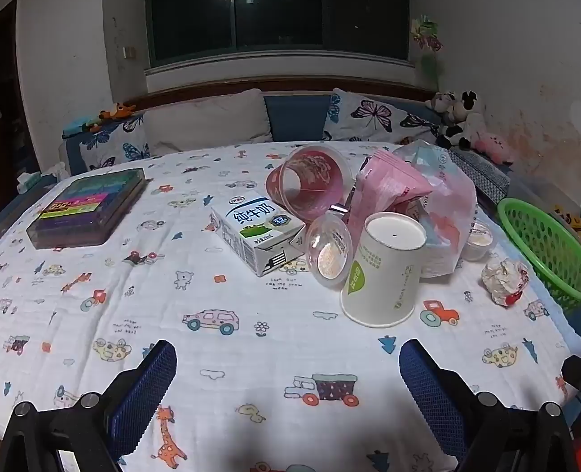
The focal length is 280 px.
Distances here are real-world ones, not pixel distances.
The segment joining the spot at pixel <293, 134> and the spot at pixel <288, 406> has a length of 1.32 meters.
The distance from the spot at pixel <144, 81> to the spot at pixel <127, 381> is 2.29 meters.
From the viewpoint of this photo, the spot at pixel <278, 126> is 1.32 meters away.
